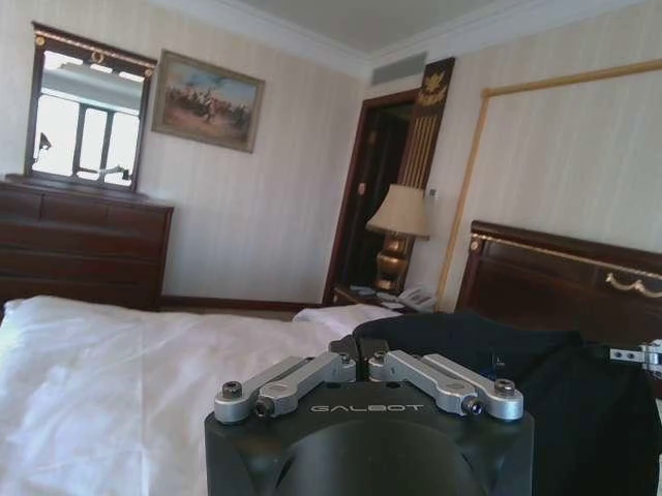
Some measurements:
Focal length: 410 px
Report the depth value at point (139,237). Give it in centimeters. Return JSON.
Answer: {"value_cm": 272.7}
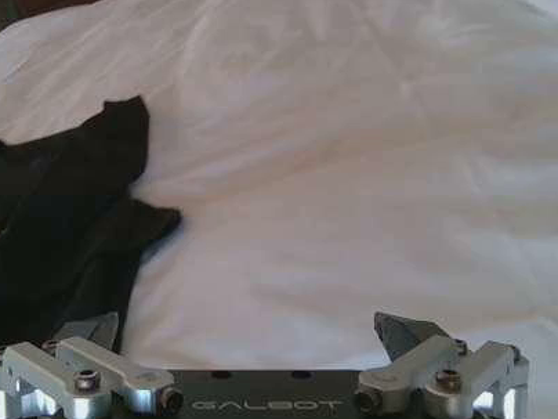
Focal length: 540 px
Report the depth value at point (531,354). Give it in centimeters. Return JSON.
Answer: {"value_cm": 28.5}
